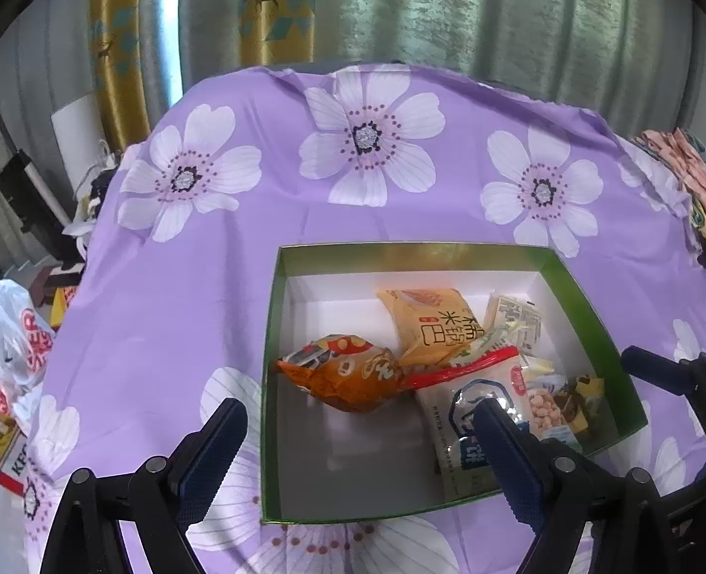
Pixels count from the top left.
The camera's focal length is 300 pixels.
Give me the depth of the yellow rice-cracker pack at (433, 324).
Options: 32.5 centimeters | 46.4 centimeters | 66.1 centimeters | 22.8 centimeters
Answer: 22.8 centimeters
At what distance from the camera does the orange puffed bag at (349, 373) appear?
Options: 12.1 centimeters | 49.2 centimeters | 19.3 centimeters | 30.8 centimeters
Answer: 19.3 centimeters
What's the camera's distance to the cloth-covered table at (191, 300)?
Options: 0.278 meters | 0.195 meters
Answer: 0.278 meters
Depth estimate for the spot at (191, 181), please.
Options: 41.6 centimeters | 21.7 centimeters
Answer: 41.6 centimeters
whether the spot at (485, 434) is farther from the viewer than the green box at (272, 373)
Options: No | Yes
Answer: No
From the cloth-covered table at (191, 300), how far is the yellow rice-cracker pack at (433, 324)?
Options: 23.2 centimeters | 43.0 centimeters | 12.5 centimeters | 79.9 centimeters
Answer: 23.2 centimeters
